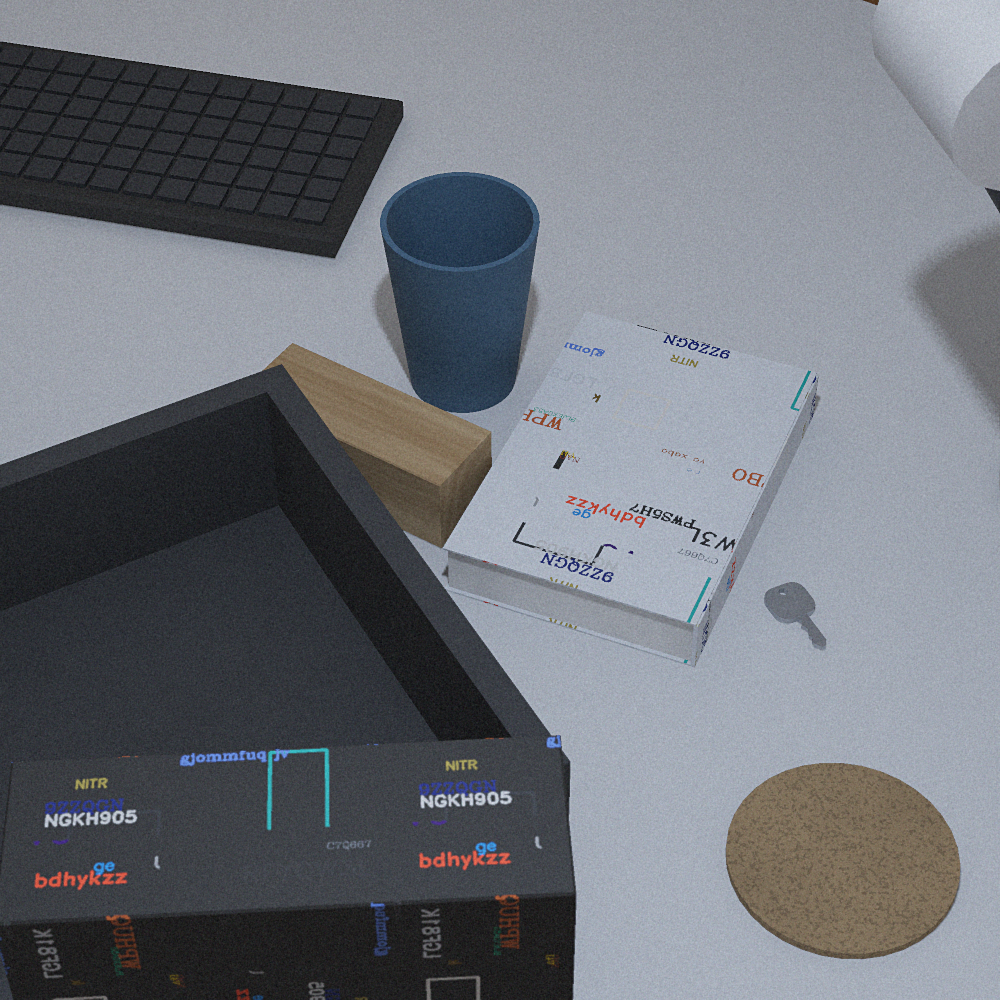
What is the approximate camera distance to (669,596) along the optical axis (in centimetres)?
98.9

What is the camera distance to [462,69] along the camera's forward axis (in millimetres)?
1319

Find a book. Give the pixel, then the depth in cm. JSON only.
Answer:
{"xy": [633, 487], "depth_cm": 103.7}

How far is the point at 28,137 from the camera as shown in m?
1.245

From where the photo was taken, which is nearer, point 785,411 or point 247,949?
point 247,949

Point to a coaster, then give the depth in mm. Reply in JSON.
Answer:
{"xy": [842, 860], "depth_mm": 919}

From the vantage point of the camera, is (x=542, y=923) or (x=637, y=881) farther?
(x=637, y=881)

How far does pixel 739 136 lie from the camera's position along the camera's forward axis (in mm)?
1272

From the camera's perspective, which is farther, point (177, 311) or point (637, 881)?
point (177, 311)

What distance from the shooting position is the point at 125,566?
1037 mm

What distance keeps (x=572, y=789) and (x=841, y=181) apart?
0.444 meters

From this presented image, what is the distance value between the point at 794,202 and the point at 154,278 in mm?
345

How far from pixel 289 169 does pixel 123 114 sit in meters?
0.108

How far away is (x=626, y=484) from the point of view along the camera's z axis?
103.8cm

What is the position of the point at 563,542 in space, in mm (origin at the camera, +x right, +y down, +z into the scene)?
(28, 19, 1012)

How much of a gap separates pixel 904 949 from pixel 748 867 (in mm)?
69

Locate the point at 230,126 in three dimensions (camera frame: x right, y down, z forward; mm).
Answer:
(-149, -207, 1257)

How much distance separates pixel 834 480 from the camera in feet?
3.539

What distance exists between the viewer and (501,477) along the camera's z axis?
1.042m
